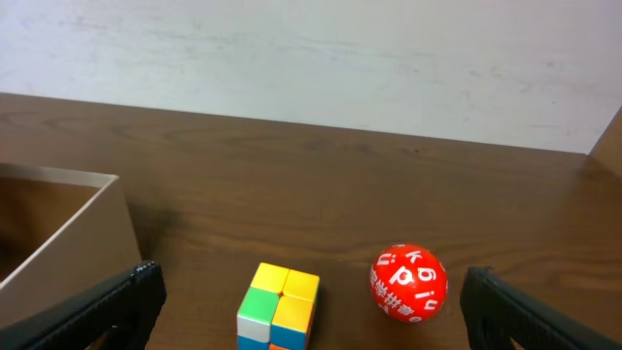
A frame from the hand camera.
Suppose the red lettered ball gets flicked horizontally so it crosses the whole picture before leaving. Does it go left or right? left
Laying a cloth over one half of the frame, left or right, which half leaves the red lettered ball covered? right
